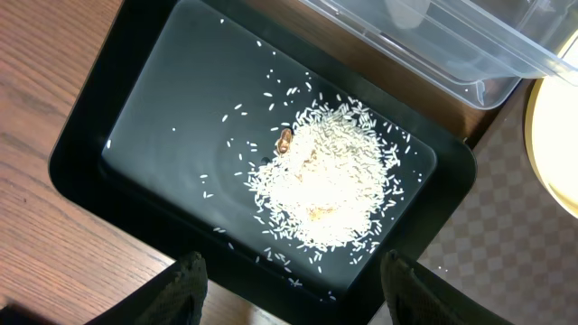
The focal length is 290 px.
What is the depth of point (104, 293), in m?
0.274
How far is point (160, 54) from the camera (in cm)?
23.4
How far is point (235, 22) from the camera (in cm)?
22.8
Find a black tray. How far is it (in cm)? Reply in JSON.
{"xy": [135, 195], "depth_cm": 25.5}
